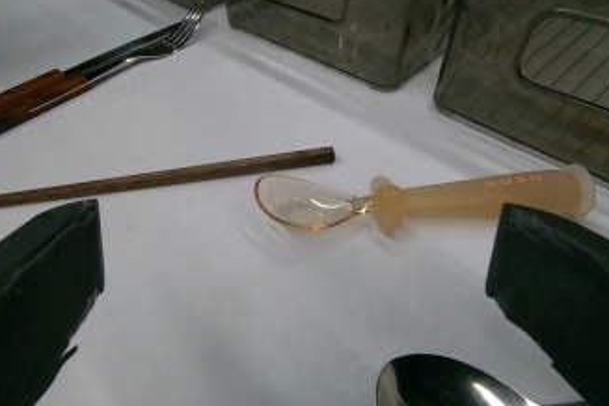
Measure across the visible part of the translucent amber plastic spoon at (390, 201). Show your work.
Actual size: about 12.9 cm
Edge pixels: (260, 206), (593, 194)
Size in the image = sqrt((593 - 260)^2 + (206 - 194)^2) = 333 px
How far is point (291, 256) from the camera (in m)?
0.16
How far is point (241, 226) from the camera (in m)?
0.17
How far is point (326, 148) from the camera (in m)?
0.20
